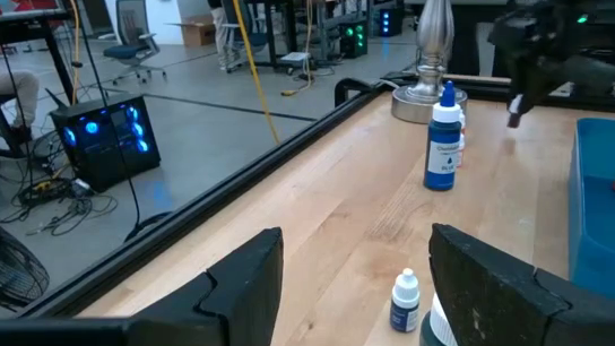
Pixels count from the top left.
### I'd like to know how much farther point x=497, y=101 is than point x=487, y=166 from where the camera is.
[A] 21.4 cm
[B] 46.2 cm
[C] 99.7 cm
A

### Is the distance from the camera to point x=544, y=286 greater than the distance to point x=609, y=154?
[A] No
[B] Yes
A

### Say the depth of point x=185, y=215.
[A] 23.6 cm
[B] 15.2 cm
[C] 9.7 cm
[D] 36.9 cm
D

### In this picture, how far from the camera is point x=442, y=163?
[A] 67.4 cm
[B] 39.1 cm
B

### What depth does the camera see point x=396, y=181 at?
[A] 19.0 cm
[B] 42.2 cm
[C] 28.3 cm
B

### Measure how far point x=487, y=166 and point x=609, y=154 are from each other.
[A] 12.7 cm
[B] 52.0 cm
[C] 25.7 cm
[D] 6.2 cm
A

